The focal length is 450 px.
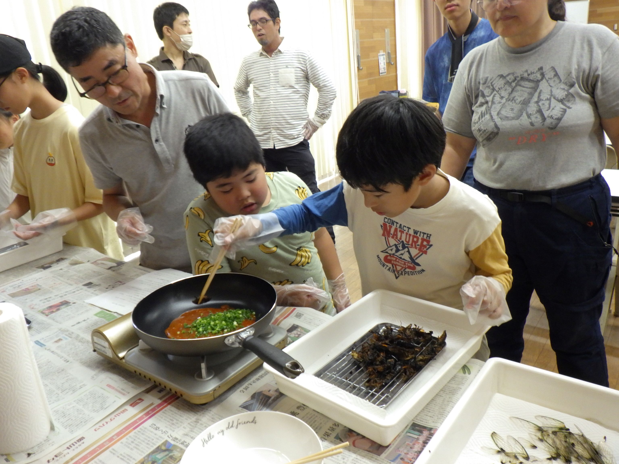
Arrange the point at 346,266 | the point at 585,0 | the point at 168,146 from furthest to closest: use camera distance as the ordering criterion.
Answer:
the point at 585,0, the point at 346,266, the point at 168,146

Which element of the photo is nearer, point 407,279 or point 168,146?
point 407,279

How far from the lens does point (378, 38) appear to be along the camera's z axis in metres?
6.32

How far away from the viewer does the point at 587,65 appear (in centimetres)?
138

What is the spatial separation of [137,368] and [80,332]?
39cm

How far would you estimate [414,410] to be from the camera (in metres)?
0.85

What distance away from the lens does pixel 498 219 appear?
117 cm

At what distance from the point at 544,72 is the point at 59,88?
1950 mm

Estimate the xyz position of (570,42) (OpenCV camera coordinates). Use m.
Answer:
(0.82, -0.60, 1.41)

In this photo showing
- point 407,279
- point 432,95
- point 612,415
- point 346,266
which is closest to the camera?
point 612,415

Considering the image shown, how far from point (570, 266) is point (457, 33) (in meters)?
1.33

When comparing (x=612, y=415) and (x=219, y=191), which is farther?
(x=219, y=191)

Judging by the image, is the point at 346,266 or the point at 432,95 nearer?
the point at 432,95

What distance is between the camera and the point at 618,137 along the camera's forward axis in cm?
141

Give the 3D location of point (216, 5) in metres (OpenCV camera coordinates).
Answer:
(-0.80, -1.96, 3.88)

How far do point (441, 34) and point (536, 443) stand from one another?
7.30 m

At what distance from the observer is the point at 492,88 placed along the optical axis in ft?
5.11

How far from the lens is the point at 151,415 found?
975mm

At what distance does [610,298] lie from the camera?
2.30m

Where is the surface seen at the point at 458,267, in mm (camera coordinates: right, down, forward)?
(406, 98, 1223)

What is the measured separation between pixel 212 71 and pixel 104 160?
6.96 ft

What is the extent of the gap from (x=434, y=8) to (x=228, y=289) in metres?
6.90

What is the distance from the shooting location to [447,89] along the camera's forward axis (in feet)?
7.72
